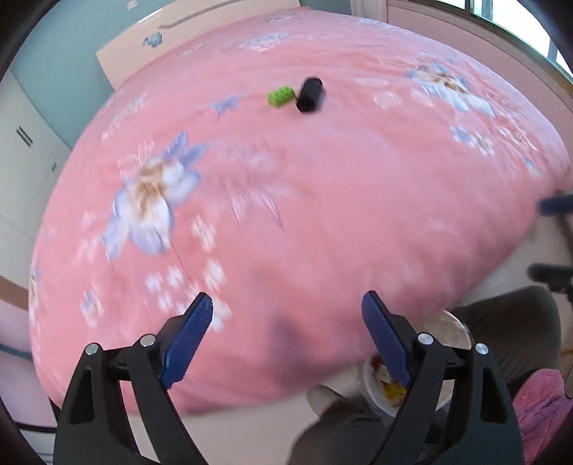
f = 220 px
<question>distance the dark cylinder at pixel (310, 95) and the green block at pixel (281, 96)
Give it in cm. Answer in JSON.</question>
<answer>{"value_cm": 5.3}</answer>
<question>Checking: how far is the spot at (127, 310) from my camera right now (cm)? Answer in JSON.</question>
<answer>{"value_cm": 19.8}</answer>
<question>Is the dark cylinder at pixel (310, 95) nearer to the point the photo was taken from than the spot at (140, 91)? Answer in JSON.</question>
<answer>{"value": true}</answer>
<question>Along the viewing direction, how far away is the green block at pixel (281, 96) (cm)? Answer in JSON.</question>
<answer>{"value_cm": 30.0}</answer>
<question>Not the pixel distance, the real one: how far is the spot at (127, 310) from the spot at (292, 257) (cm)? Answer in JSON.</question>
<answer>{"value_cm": 20.7}</answer>
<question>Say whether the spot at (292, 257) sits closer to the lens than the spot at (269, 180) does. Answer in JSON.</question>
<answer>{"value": true}</answer>
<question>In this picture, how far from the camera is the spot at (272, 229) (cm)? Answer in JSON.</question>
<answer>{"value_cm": 20.3}</answer>
